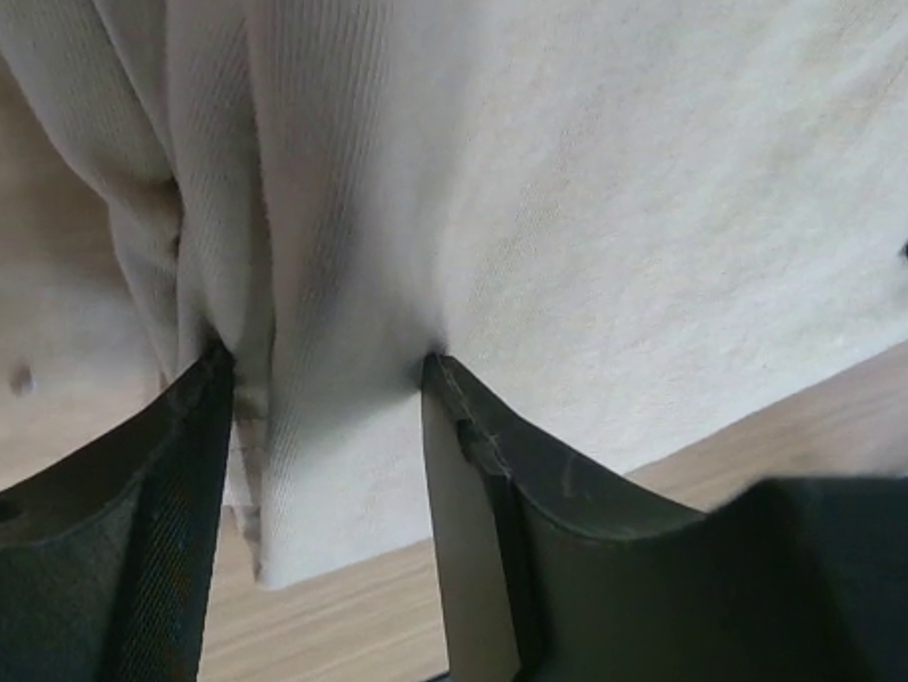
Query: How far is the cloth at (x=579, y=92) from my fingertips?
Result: ~66 mm.
